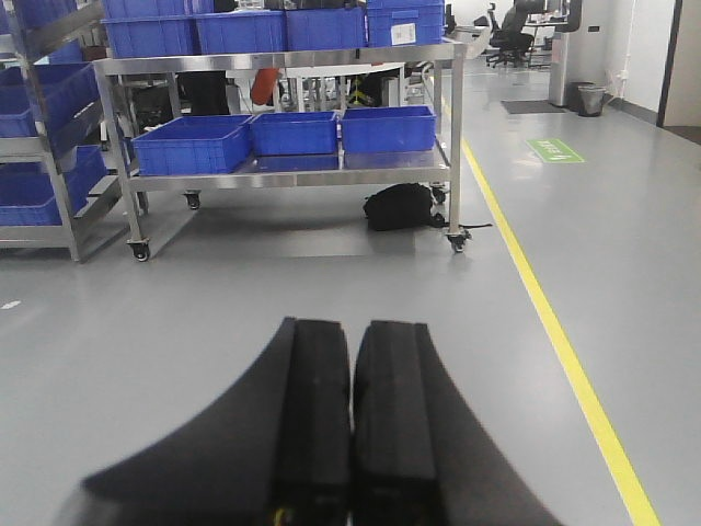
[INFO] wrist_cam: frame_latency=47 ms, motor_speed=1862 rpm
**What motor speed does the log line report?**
1862 rpm

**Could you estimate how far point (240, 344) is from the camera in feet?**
5.8

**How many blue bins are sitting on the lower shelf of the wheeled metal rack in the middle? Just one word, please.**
Three

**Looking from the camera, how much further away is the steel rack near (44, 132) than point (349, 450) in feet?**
6.9

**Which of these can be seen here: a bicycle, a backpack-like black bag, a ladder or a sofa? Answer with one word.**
Bag

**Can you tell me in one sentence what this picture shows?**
A robot or hand-held gripper's dark fingers point out over a smooth grey floor, with metal racks of blue bins, a black bag and a yellow floor line beyond.

